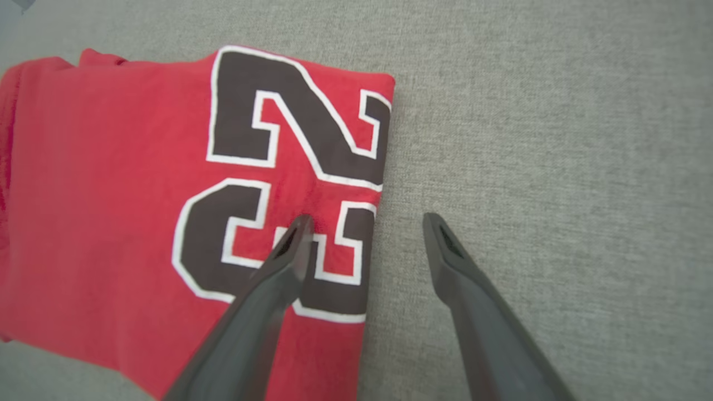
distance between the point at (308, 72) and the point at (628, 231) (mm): 133
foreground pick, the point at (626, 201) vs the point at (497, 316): point at (497, 316)
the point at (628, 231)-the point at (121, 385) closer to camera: point at (628, 231)
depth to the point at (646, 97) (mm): 108
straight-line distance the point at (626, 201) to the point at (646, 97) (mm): 48
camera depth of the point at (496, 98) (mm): 121
